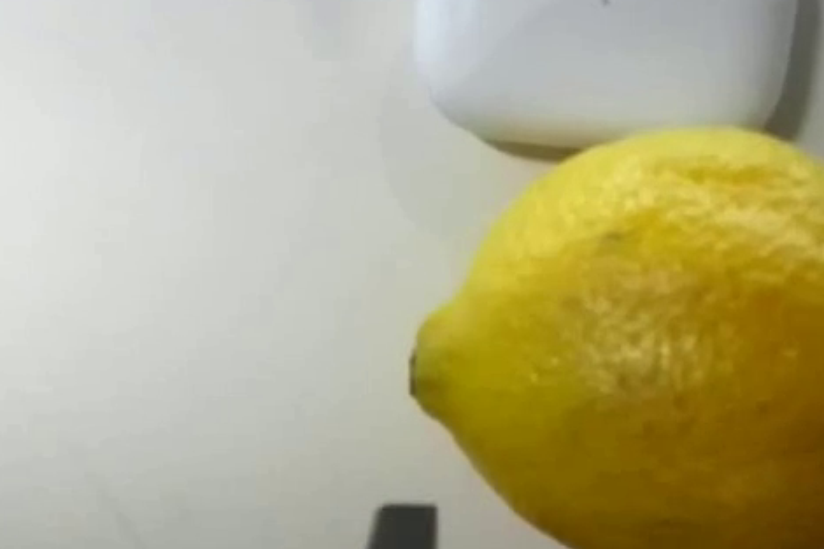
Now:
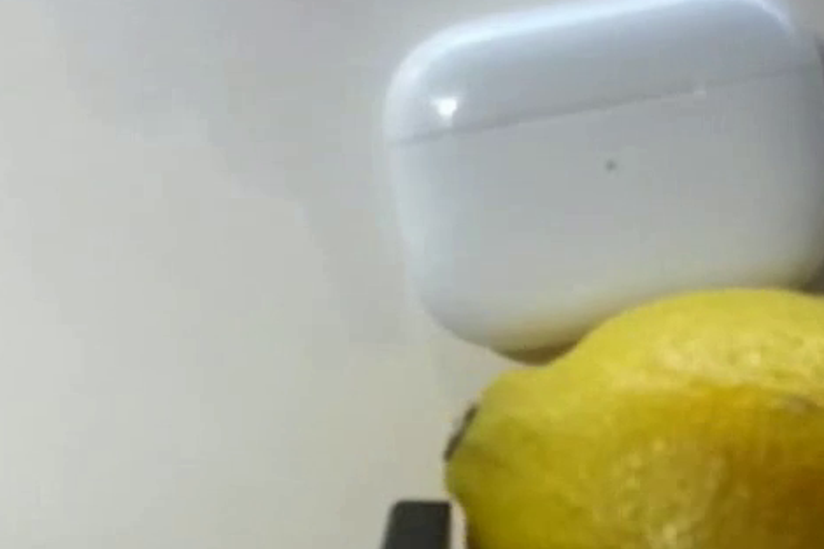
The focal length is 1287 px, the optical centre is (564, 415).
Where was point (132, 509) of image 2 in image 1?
[171, 305]
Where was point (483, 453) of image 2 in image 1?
moved
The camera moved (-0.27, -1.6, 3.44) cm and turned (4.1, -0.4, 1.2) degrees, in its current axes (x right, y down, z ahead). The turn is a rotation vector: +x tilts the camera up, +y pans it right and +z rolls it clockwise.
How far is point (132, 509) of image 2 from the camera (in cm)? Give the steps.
Match in image 1: (171, 305)
Lens distortion: small
Corrected for the turn = (171, 305) rotated by (-4.1, 0.4, -1.2) degrees = (181, 406)
Disparity in y = 406 − 509 = -103 px
Pixels from centre = 406 − 415 = -9 px
Depth = (focal length × move down − pixels from centre × move ahead) ÷ disparity = (1287 × (-1.6) − (-9) × 3.44) ÷ (-103) = (-2059.2 − (-30.96)) ÷ (-103) = -2028.24 ÷ (-103) = 19.7 cm
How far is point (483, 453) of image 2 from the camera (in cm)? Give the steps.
Match in image 1: it moved, so can't triangulate
Depth ≈ 15.4 cm
